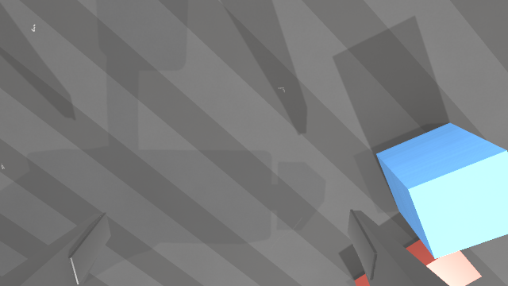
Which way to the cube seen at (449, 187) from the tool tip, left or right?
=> right
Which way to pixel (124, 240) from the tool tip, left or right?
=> left
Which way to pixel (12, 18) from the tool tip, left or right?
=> left
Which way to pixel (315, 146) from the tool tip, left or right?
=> right
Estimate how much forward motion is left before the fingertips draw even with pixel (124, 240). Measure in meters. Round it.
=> about 0.04 meters
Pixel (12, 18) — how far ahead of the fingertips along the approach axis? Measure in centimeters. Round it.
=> about 4 centimeters
